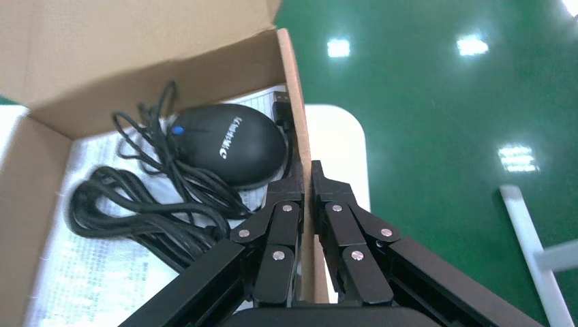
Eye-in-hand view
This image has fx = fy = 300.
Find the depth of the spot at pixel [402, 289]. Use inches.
3.6 in or so.

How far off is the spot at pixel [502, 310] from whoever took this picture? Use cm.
Depth: 6.9 cm.

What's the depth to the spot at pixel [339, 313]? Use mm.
Its depth is about 65 mm.

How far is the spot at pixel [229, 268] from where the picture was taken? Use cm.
About 8.8 cm.

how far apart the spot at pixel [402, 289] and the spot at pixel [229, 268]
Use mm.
Approximately 54 mm.

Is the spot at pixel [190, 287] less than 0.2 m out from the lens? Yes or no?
yes

